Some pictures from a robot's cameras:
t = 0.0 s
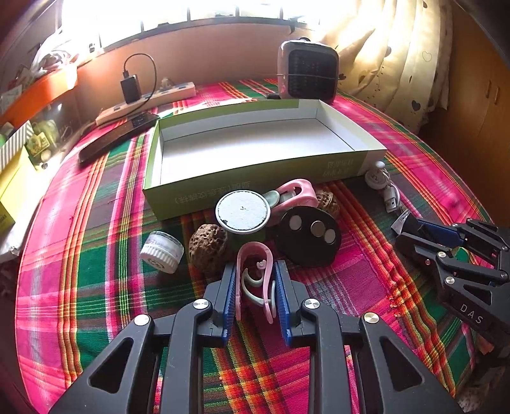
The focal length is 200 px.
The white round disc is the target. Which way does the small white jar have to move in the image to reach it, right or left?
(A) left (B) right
B
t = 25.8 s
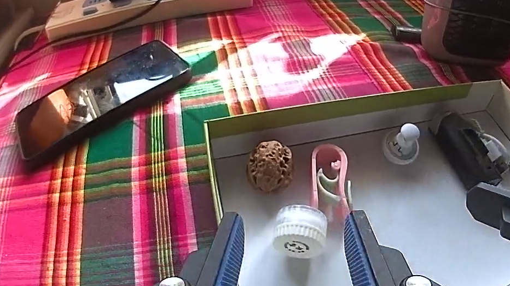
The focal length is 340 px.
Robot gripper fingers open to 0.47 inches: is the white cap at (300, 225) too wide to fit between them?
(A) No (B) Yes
B
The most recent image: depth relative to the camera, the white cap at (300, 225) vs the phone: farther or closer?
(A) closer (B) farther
A
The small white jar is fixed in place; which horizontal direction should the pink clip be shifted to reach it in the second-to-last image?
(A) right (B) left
B
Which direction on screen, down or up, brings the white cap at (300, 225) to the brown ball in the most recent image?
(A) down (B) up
B
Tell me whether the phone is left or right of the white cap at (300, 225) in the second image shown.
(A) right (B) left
B
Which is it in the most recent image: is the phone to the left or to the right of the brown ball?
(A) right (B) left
B
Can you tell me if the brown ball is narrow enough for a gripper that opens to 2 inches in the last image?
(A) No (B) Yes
B
